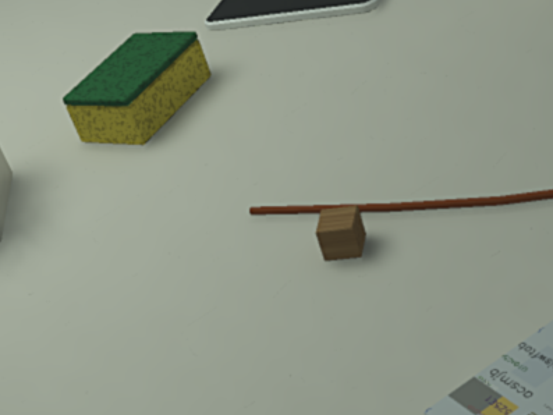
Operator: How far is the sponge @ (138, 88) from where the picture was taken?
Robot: 76.9 cm
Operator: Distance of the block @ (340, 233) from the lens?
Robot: 59.0 cm
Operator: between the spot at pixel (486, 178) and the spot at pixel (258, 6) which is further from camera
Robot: the spot at pixel (258, 6)
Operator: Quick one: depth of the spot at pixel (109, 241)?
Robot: 68.7 cm
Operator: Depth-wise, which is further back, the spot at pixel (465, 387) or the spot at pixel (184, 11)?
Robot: the spot at pixel (184, 11)
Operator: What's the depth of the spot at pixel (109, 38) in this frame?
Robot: 96.9 cm
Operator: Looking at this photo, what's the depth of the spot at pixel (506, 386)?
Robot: 46.7 cm
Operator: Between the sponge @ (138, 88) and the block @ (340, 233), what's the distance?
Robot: 24.4 cm
